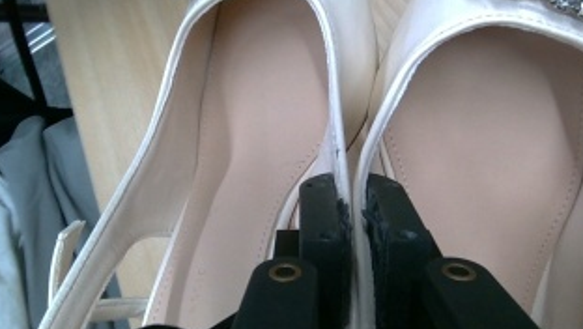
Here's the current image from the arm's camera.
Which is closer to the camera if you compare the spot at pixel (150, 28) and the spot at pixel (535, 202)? spot at pixel (535, 202)
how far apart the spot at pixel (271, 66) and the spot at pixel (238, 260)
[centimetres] 7.7
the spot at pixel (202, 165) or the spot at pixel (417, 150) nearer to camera spot at pixel (417, 150)
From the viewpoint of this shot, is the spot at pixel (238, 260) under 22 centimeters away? Yes.
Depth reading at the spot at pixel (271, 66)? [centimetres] 15.8
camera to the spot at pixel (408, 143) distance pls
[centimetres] 12.9
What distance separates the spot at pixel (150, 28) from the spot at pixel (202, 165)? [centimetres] 18.4
